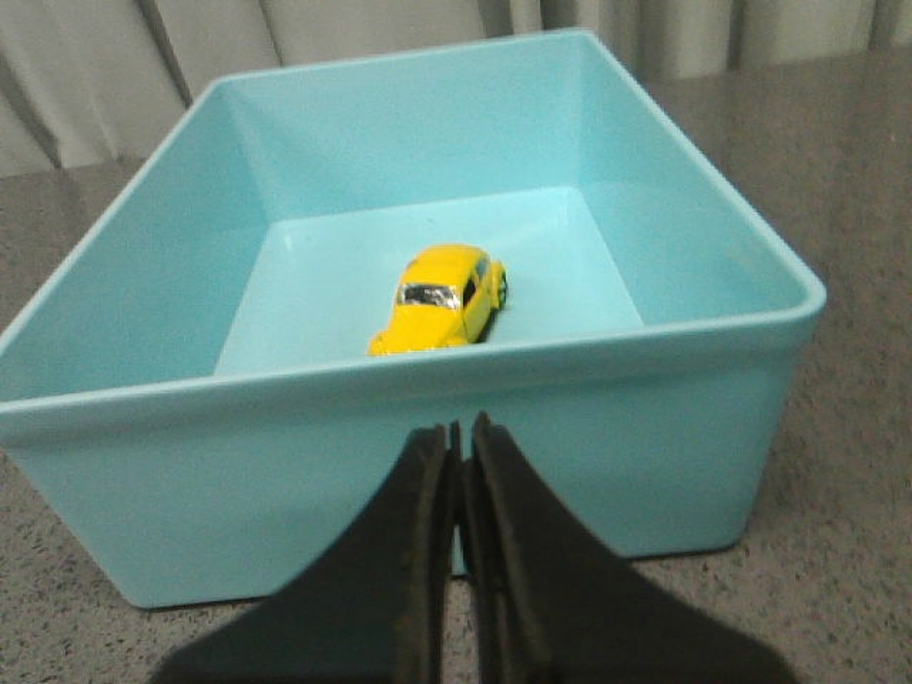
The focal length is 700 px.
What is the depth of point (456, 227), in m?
0.46
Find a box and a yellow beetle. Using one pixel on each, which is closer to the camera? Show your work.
Box: pixel (197, 409), depth ~ 18.9 cm
Yellow beetle: pixel (451, 288), depth ~ 32.8 cm
Depths: 18.9 < 32.8
Closer to the camera: box
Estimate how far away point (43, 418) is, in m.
0.19
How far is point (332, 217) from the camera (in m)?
0.49
